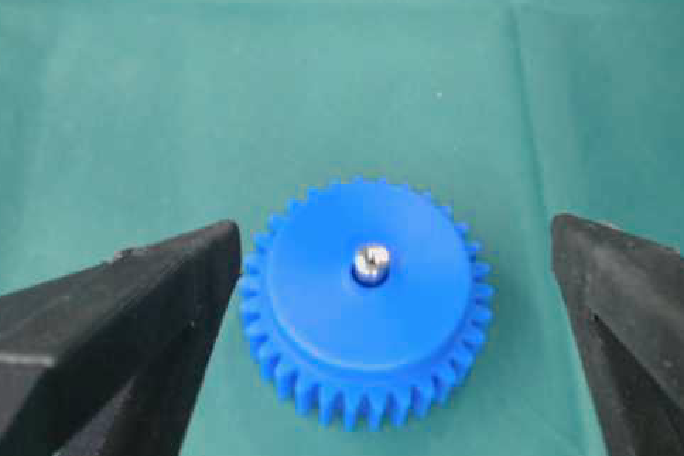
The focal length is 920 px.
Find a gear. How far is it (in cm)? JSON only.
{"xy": [366, 295], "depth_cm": 31.2}
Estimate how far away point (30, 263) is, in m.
0.346
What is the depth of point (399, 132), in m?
0.388
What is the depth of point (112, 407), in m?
0.124
